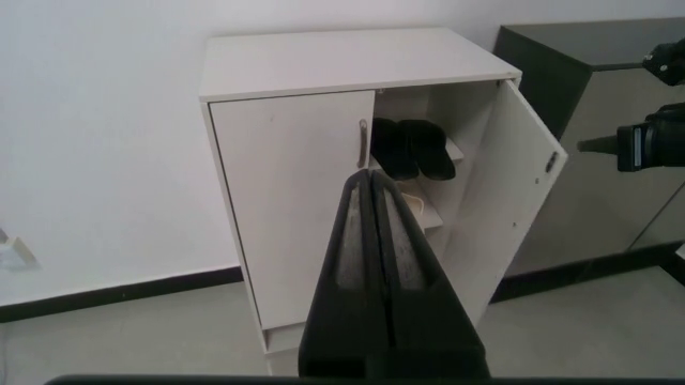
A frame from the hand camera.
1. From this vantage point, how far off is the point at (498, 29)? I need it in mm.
762mm or so.
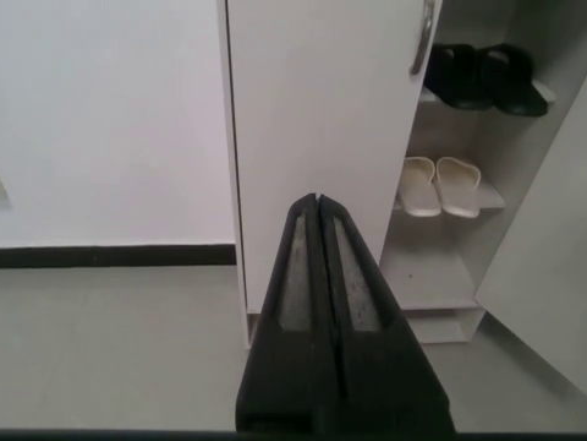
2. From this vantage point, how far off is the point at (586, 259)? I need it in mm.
582mm or so.
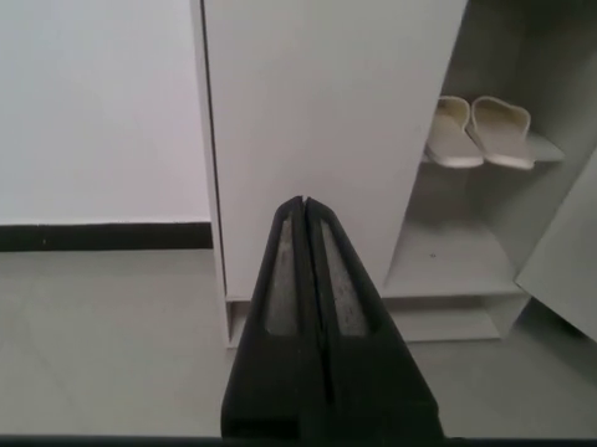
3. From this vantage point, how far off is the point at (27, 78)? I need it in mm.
597mm or so.
